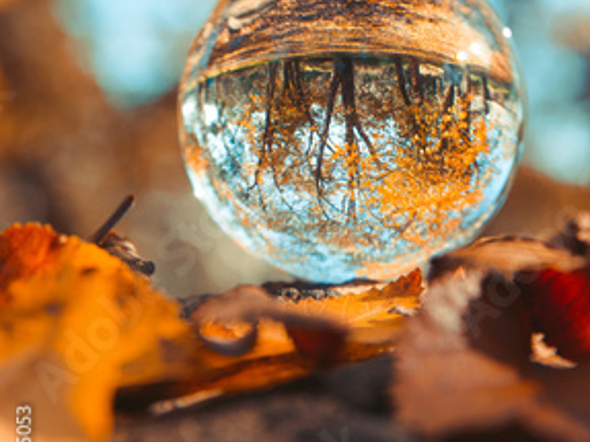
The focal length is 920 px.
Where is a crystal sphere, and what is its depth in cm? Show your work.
Location: (352, 109)
Opposite edges: (183, 151), (517, 68)
Span in the image = sqrt((517 - 183)**2 + (151 - 68)**2) = 344 px
Physical span ~ 8.0 cm
Distance from the camera = focal length * physical span / span in the image = 920 * 8.0 / 344 = 21.4 cm
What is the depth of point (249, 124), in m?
0.211
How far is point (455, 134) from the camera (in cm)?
21.1
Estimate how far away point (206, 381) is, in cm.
13.7
